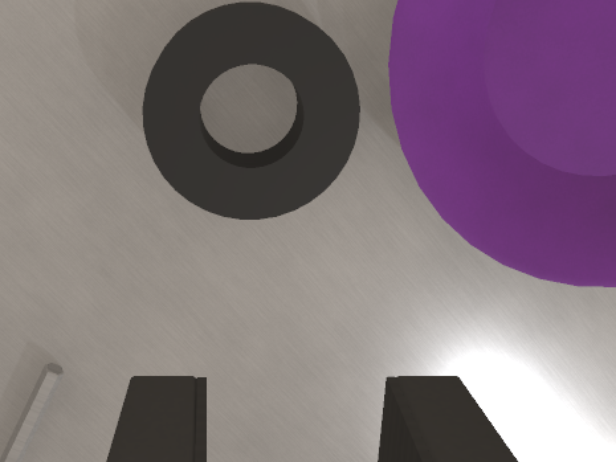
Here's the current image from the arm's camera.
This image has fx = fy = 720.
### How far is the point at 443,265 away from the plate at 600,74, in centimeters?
8.1 centimeters

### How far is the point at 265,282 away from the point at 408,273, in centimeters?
5.1 centimeters

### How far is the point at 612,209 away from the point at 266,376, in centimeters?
13.3 centimeters

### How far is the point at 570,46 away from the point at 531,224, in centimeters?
5.8 centimeters

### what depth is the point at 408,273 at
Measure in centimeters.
26.5 centimeters

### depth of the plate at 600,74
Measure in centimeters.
24.4 centimeters

